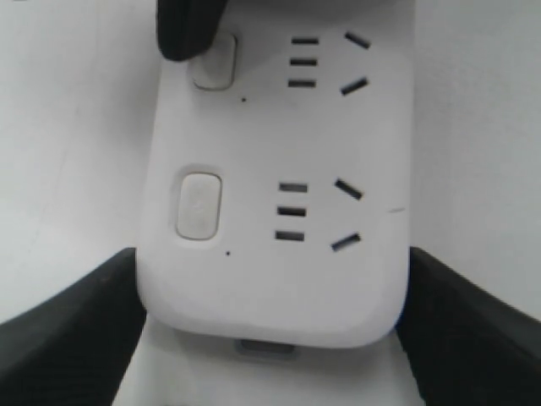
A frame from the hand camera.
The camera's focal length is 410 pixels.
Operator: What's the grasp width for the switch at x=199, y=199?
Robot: Something like 11mm.
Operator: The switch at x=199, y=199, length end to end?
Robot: It's about 18mm long.
